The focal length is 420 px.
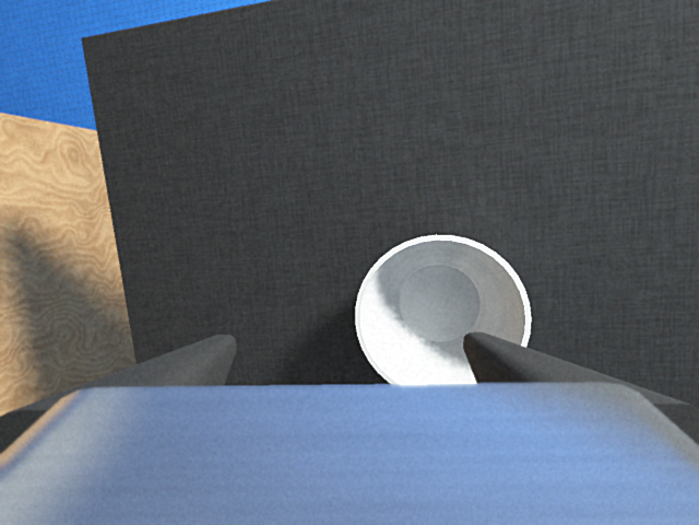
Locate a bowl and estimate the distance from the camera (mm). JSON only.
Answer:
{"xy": [437, 308], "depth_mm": 279}

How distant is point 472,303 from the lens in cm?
27.4

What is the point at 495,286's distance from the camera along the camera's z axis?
25.9 cm

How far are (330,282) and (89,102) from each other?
1360 millimetres

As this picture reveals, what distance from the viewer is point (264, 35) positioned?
27.7 centimetres

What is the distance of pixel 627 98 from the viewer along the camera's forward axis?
243mm

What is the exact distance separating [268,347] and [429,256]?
137 millimetres

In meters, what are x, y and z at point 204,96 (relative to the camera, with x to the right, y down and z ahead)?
(-0.100, -0.115, 0.291)

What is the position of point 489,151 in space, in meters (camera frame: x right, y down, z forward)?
(0.087, -0.069, 0.261)

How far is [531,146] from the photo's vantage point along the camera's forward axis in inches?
10.09

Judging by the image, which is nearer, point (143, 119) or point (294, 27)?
point (294, 27)

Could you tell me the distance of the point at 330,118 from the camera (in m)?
0.277

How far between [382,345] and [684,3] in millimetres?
256

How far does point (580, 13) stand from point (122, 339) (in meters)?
0.725

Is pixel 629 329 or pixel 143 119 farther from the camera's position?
pixel 143 119

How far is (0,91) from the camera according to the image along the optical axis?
1341 millimetres

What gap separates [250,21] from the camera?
277 mm

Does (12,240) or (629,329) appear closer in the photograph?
(629,329)
